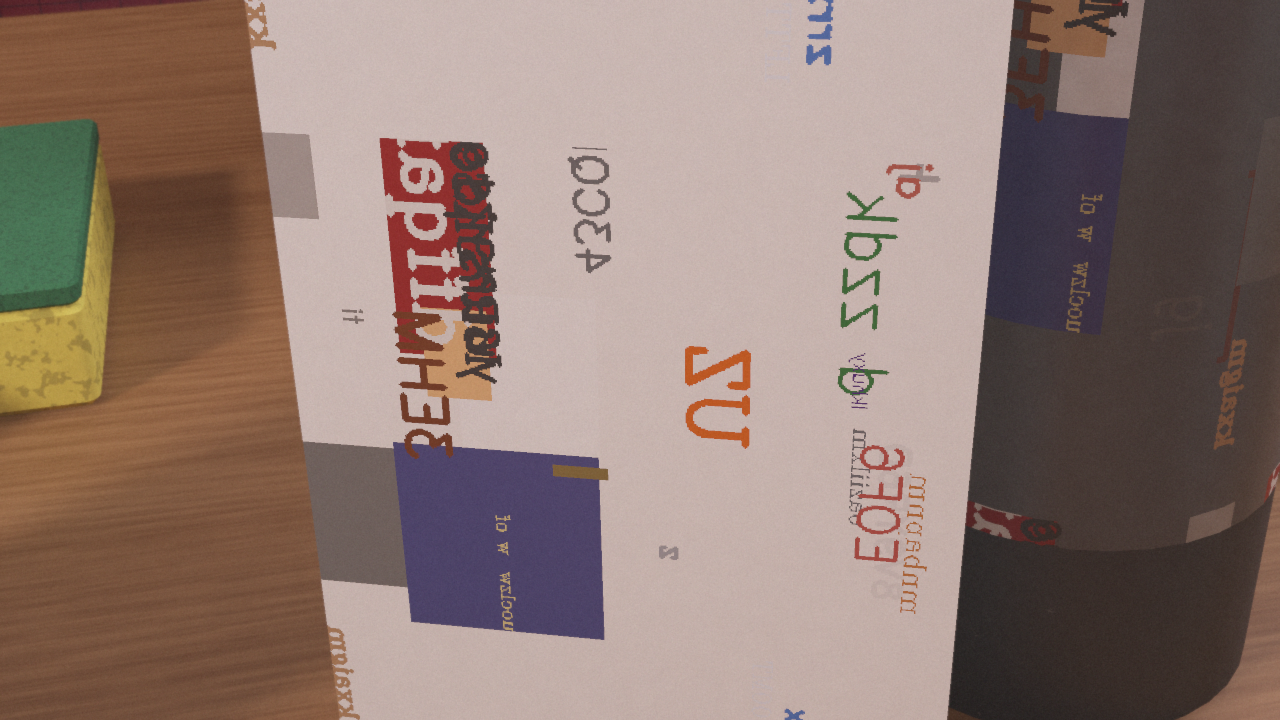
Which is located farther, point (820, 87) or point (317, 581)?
point (317, 581)

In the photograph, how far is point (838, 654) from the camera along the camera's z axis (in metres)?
0.242

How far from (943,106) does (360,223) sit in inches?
3.03

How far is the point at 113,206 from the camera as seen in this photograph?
51.3 cm

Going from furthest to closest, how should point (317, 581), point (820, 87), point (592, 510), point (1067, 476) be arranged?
point (317, 581) > point (1067, 476) > point (592, 510) > point (820, 87)

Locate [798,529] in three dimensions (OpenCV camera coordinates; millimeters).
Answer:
(22, 23, 233)

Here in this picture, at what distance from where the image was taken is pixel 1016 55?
245 millimetres

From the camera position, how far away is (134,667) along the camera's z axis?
0.319 metres

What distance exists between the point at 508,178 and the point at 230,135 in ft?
1.227

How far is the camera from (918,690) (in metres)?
0.242

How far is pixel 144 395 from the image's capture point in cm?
41.1

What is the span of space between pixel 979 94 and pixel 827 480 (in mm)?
58

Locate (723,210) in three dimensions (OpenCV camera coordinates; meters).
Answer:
(0.011, -0.019, 0.211)

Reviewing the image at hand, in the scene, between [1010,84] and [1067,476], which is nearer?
[1010,84]

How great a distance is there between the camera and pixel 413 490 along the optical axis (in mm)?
240

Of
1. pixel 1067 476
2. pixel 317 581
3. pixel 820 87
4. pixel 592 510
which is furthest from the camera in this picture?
pixel 317 581

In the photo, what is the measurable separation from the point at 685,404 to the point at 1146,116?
0.264 ft

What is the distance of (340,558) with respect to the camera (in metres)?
0.249

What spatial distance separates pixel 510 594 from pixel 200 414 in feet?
0.588

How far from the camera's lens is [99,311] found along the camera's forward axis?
0.427m

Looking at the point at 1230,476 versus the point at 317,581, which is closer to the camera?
the point at 1230,476

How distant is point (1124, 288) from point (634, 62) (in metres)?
0.094

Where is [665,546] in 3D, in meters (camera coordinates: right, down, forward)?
(0.004, 0.026, 0.238)
